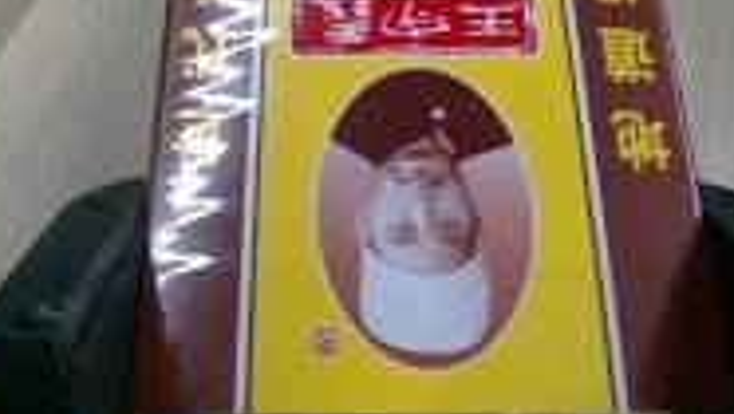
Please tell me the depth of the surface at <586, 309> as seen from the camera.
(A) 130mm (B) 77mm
(B)
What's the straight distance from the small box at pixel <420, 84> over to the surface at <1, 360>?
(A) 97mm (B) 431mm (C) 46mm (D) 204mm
(C)
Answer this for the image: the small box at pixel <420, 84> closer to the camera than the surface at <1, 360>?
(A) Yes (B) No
(B)
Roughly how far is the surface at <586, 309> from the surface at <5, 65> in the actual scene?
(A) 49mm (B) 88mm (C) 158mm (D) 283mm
(C)
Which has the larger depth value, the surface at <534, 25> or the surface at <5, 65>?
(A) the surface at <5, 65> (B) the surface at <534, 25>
(A)
